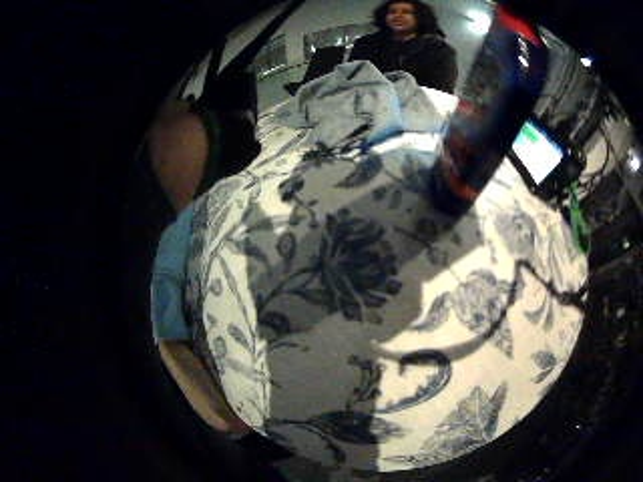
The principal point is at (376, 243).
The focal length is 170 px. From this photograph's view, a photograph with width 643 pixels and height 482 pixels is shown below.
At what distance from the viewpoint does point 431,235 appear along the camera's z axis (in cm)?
13.2

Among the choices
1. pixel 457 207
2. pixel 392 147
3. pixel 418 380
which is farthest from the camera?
pixel 392 147

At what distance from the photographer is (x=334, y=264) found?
125mm

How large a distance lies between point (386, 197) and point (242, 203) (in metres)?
0.172

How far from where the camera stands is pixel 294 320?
10.4cm

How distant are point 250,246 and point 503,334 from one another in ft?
0.779

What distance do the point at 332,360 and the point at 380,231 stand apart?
0.107 meters

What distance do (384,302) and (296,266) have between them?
75 mm

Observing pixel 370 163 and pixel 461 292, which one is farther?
pixel 370 163

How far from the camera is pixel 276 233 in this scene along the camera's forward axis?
0.441ft

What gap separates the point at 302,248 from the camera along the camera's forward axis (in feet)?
0.425

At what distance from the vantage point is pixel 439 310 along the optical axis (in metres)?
0.108

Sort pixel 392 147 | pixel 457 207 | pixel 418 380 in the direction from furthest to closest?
pixel 392 147 → pixel 457 207 → pixel 418 380

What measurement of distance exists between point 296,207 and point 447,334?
17.1cm

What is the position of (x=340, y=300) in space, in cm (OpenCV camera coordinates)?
(-2.6, 4.2, 11.4)

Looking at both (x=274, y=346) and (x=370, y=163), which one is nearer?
(x=274, y=346)

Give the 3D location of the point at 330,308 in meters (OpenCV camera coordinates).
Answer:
(-0.034, 0.047, 0.110)

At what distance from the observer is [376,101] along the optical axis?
0.160 m

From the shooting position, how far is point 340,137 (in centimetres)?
18.0

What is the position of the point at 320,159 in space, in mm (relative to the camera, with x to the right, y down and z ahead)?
(-69, -101, 177)

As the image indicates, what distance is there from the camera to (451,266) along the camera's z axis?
12.1 centimetres

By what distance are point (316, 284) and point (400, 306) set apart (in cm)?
6.5

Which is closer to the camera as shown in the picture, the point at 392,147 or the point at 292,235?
the point at 292,235
